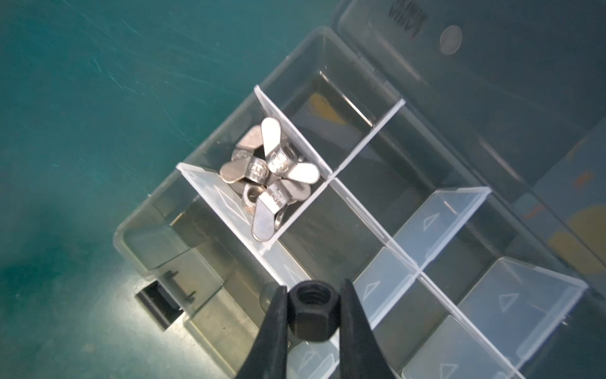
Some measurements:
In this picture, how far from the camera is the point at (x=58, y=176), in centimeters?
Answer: roughly 18.8 centimeters
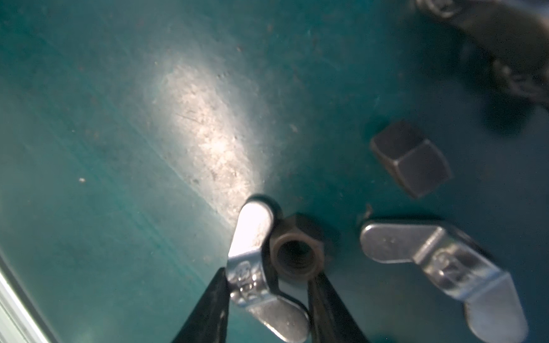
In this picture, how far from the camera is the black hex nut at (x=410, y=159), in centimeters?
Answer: roughly 6.1 centimeters
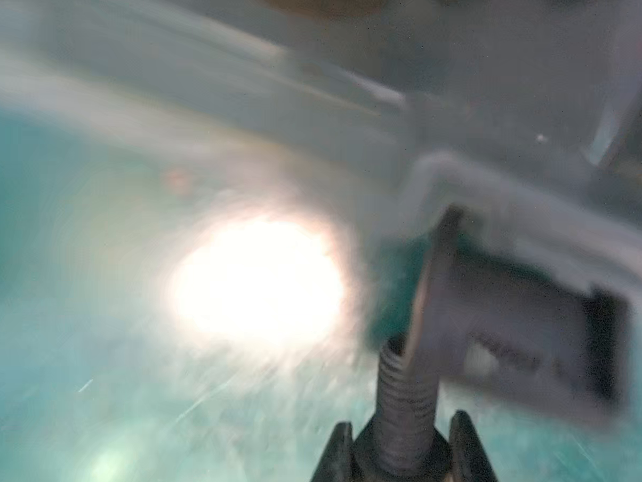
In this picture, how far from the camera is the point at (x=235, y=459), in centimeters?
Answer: roughly 13.2 centimeters
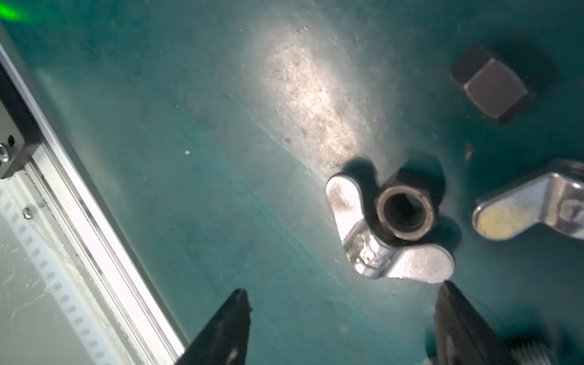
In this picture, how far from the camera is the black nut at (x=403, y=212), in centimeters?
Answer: roughly 11.3 centimeters
